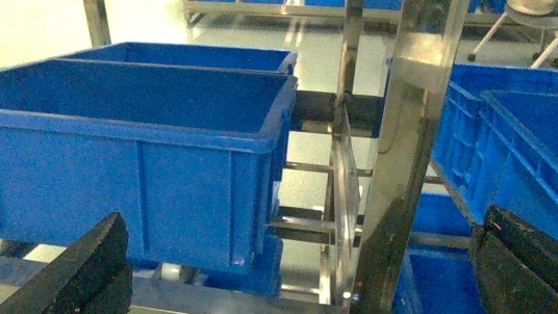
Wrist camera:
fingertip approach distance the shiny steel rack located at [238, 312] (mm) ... 210
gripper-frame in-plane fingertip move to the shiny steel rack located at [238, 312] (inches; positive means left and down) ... [1.4, 12.5]
